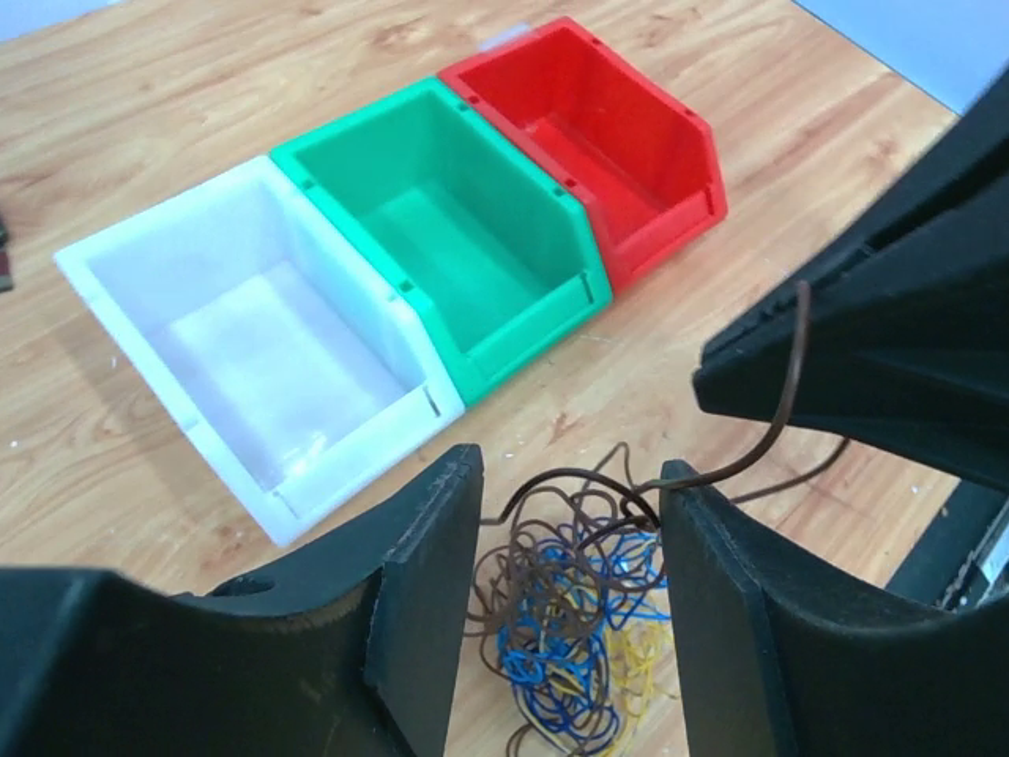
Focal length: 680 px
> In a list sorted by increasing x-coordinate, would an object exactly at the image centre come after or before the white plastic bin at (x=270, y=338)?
after
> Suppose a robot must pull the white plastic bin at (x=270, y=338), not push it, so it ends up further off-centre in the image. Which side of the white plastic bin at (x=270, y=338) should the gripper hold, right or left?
left
